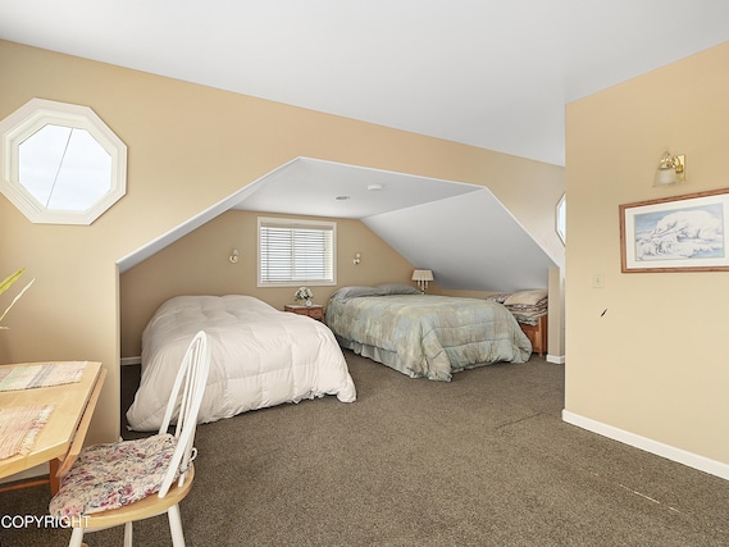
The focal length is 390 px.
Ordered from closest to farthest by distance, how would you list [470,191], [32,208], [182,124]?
[32,208] → [182,124] → [470,191]

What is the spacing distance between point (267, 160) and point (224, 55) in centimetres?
79

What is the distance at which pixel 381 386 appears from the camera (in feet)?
12.7

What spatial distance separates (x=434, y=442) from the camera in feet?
8.70

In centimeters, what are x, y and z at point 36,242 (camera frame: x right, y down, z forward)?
(-192, -18, 229)

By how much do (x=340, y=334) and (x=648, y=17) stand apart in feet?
14.9

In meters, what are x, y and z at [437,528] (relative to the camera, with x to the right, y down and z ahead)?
(0.33, 1.15, 1.79)

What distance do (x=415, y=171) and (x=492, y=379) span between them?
2281mm

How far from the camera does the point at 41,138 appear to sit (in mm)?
2300

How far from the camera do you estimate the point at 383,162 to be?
3555 millimetres

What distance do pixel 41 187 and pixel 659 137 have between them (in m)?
3.81

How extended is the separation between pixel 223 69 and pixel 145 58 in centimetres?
46

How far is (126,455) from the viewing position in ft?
4.90

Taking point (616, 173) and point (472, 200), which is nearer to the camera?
point (616, 173)

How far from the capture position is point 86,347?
2.40m

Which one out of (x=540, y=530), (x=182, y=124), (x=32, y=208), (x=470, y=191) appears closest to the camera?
(x=540, y=530)

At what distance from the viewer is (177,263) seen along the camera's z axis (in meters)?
5.07

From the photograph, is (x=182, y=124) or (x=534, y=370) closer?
(x=182, y=124)

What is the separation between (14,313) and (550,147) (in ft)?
15.1

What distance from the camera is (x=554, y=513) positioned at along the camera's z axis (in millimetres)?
1906

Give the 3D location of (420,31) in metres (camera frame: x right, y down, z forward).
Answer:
(0.30, -1.30, 2.13)

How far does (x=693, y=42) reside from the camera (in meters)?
2.27

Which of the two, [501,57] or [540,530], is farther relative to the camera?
[501,57]
